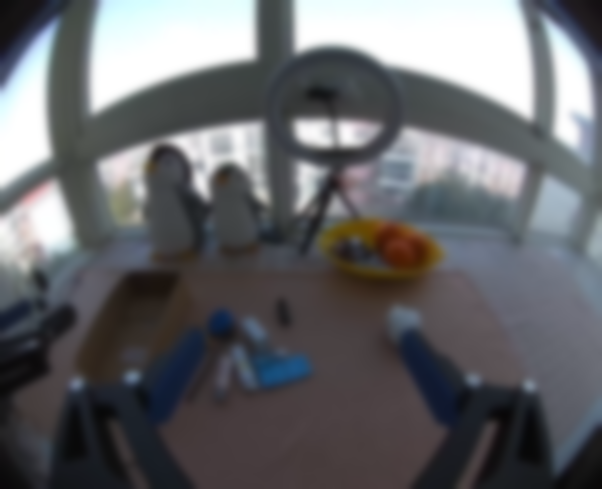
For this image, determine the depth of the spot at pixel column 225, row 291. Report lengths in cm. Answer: 46.4
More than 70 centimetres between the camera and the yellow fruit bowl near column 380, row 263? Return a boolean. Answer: False
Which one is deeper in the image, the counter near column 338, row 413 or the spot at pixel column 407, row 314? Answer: spot at pixel column 407, row 314
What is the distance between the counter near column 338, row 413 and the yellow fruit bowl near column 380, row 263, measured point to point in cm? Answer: 32.6
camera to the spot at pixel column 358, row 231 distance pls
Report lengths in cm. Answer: 58.4
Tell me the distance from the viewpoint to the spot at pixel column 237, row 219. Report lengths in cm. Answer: 53.0
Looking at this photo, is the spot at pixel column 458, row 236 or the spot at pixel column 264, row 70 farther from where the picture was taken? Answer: spot at pixel column 458, row 236
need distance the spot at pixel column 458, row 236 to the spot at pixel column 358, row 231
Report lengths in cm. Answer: 37.1
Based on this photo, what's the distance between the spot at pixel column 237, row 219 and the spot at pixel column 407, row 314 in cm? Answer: 41.7
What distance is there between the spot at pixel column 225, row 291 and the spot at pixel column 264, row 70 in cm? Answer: 48.6
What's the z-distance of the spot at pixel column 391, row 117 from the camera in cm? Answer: 33.6
